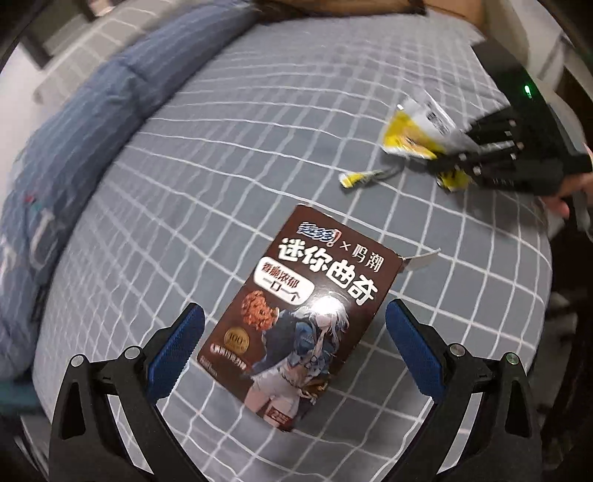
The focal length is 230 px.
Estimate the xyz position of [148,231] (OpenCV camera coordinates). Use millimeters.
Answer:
(-210, -17, 280)

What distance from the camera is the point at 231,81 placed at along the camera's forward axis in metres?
0.403

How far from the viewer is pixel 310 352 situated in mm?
135

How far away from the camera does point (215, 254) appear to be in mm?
232

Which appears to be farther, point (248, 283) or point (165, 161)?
point (165, 161)

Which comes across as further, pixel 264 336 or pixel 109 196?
pixel 109 196

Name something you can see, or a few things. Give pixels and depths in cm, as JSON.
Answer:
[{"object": "brown cookie box", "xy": [302, 315], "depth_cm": 14.4}]

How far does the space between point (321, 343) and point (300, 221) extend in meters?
0.087

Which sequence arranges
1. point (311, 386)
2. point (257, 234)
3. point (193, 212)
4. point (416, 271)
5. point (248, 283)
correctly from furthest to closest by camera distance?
point (193, 212)
point (257, 234)
point (416, 271)
point (248, 283)
point (311, 386)

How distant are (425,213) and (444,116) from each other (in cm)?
10.3

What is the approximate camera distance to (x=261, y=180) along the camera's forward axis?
9.96 inches

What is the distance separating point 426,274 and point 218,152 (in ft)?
0.986

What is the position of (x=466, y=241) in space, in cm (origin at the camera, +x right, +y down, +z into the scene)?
(16.3, -0.2, 17.2)

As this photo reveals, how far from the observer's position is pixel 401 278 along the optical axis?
0.181m

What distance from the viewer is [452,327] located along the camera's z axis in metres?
0.152

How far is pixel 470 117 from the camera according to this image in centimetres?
22.2

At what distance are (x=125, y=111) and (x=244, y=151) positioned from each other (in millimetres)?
398

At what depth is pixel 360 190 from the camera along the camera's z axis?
0.218m
